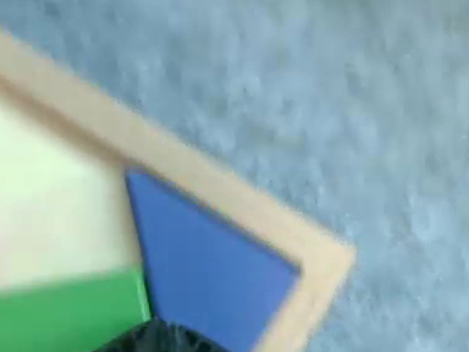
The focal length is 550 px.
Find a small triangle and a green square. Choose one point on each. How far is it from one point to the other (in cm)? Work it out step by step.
Small triangle: pixel (216, 282), depth ≈ 12.5 cm
Green square: pixel (43, 328), depth ≈ 12.0 cm
Gap in the image plane ≈ 3.9 cm
Depth gap = 12.5 − 12.0 = 0.5 cm
Distance = √(gap in the image plane² + depth gap²) = √(3.9² + 0.5²) = 3.9 cm
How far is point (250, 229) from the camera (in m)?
0.127
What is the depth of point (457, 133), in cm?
14.2
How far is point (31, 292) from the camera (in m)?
0.120
